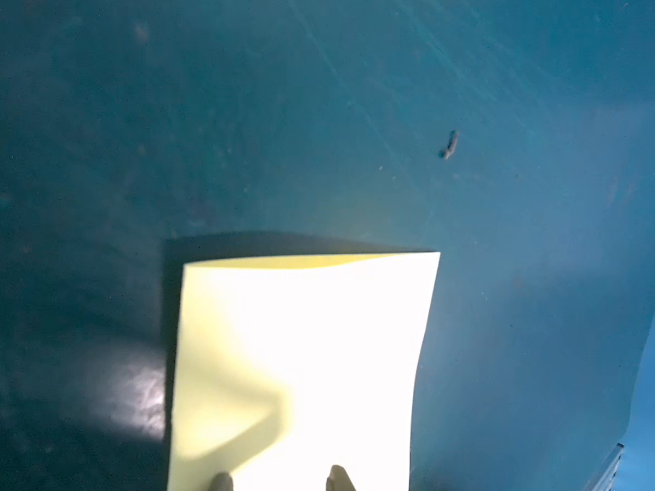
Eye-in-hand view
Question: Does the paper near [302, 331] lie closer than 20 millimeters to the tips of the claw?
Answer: no

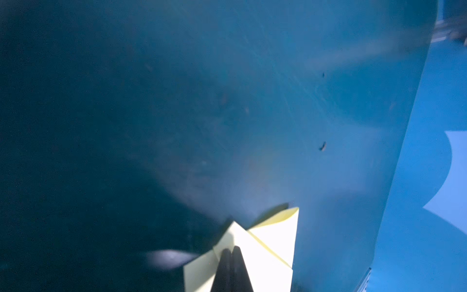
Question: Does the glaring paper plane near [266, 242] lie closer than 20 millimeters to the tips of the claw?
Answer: no

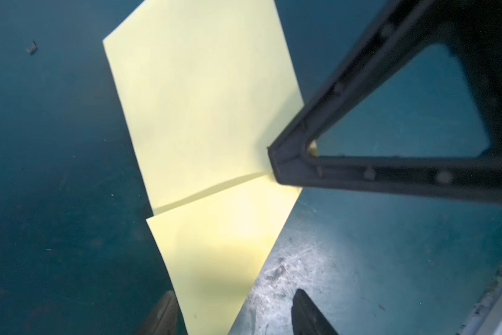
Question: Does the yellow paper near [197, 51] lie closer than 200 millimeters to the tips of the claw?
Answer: yes

